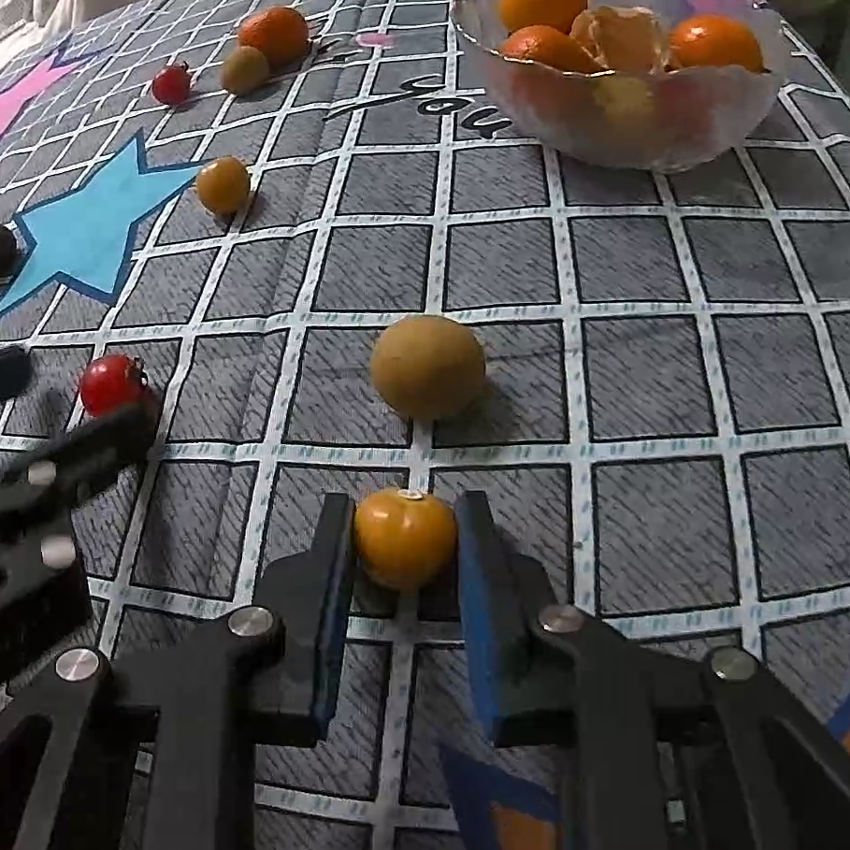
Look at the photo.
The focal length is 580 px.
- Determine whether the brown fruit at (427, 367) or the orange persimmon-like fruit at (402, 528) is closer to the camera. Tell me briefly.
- Closer: the orange persimmon-like fruit
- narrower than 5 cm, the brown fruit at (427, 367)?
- yes
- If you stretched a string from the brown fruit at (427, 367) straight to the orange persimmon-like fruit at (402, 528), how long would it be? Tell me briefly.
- About 3.9 cm apart.
